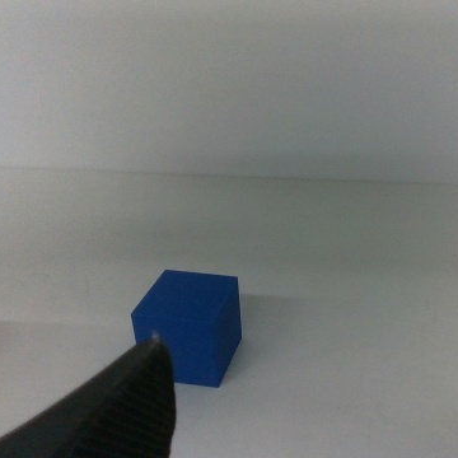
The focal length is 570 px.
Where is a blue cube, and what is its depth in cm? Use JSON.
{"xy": [187, 311], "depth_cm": 34.4}
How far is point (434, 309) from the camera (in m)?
0.433
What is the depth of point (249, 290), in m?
0.453
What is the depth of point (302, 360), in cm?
38.0
